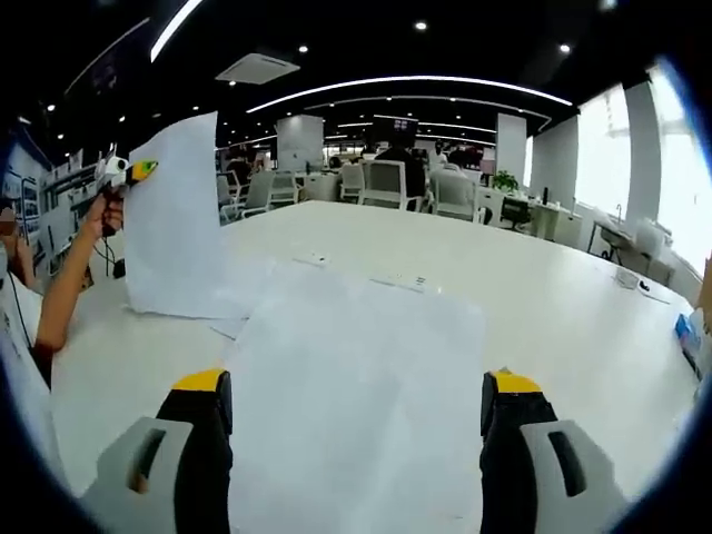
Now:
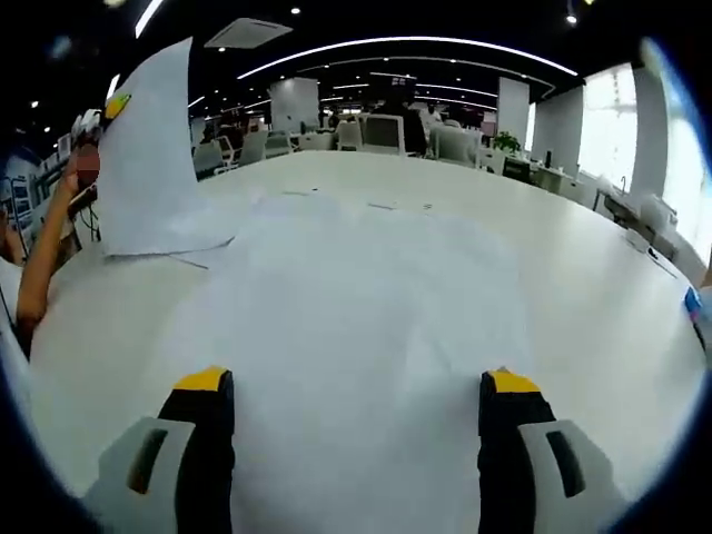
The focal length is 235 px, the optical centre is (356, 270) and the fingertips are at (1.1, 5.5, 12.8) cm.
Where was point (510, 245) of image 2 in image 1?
[495, 310]
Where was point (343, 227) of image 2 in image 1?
[347, 306]
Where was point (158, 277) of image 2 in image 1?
[183, 339]
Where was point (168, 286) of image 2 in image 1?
[192, 350]
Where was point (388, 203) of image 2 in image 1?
[387, 277]
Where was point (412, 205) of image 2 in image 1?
[407, 274]
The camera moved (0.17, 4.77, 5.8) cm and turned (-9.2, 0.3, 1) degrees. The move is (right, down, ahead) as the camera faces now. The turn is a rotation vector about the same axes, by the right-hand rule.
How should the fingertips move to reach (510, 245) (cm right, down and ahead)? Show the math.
Same point in image 1: (495, 310)
Lens distortion: too large to triangulate
Depth by eye ≈ 23.9 cm
Right of the camera ≈ 18.6 cm
Down from the camera ≈ -3.0 cm
Offset = (right, down, depth) − fingertips = (18.6, -3.0, 23.9) − (1.1, 5.5, 12.8) = (17.5, -8.5, 11.1) cm
Between the fingers? no
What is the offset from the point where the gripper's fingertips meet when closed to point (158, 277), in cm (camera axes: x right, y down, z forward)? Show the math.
Same point in image 1: (183, 339)
Lens distortion: too large to triangulate
Depth by eye ≈ 18.6 cm
Right of the camera ≈ -21.4 cm
Down from the camera ≈ 0.8 cm
Offset = (right, down, depth) − fingertips = (-21.4, 0.8, 18.6) − (1.1, 5.5, 12.8) = (-22.5, -4.7, 5.8) cm
Between the fingers? no
